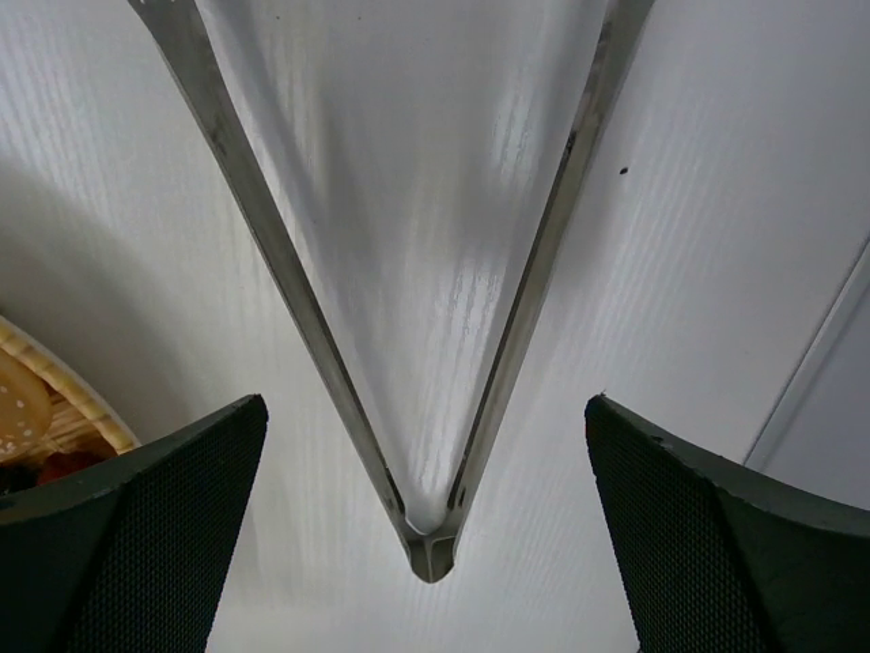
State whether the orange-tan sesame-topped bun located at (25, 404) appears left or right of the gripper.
left
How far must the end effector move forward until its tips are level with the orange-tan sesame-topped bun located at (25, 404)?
1.1 centimeters
